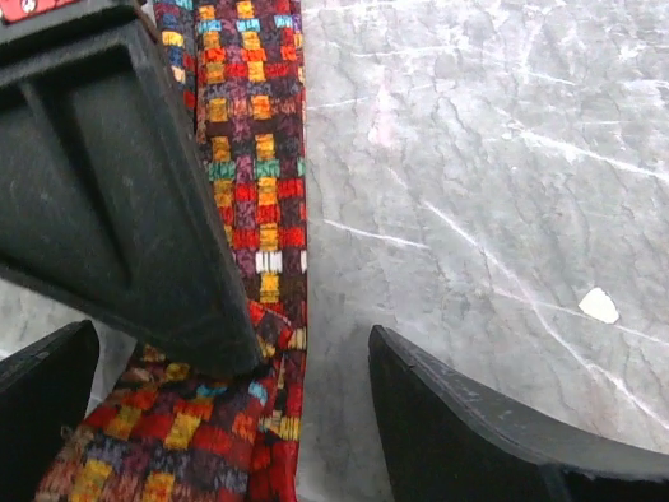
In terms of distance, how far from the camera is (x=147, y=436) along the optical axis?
0.115 meters

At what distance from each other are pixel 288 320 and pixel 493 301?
59mm

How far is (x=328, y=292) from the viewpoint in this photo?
163 mm

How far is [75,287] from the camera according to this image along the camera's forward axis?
118 mm

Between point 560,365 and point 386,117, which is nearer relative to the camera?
point 560,365

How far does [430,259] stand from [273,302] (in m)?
0.048

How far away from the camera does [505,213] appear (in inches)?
6.88

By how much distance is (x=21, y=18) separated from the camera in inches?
3.41

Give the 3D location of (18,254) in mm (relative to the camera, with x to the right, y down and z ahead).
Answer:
(-70, 1, 114)

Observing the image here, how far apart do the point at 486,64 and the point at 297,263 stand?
0.097m

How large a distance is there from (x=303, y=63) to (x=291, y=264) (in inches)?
2.93

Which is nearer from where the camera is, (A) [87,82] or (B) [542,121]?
(A) [87,82]

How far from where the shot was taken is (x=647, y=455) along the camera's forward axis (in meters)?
0.075

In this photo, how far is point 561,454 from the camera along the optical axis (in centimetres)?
7.1

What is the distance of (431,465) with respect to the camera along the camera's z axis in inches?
3.86

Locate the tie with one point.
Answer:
(255, 156)

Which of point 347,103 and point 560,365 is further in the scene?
point 347,103

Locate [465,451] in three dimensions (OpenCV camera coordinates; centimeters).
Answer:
(1.9, 3.0, 8.3)
